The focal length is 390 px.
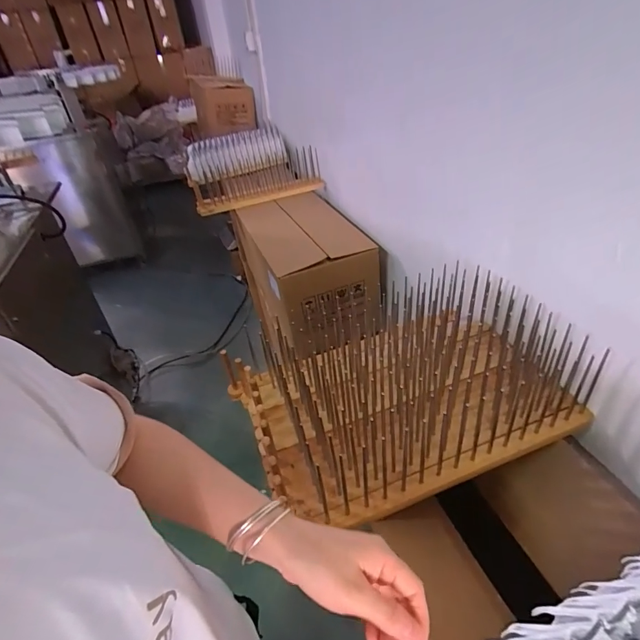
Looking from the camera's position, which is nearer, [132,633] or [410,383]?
[132,633]

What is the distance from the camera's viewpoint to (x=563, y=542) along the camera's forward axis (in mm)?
549

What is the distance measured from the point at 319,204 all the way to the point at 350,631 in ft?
4.183

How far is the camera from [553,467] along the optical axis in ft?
1.934

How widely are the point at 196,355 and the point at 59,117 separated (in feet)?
3.814

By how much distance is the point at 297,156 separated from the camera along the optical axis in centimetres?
158.0

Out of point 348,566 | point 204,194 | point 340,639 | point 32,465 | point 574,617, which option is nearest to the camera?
point 32,465

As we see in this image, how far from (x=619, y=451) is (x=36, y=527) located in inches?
27.62

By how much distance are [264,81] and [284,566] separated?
2059 mm

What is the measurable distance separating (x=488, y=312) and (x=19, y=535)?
0.759 meters

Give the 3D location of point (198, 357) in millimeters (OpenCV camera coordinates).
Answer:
(-624, 191, 2025)

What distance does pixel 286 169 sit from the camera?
1.732 metres

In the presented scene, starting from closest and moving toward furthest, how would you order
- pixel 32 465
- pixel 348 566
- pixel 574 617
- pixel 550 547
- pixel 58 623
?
pixel 58 623
pixel 32 465
pixel 348 566
pixel 574 617
pixel 550 547

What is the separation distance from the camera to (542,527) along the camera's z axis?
1.881 feet

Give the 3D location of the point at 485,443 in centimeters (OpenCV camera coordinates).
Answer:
(24.6, 18.3, 58.4)

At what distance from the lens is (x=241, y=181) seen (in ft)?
5.430

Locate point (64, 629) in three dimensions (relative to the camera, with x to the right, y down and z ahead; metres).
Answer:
(-0.117, 0.142, 0.181)

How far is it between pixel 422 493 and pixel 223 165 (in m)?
1.614

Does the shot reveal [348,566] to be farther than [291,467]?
No

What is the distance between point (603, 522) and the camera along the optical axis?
1.730 ft

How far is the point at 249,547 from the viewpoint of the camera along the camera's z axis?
32.7 cm

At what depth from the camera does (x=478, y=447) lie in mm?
578

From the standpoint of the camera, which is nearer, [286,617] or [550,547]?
[550,547]
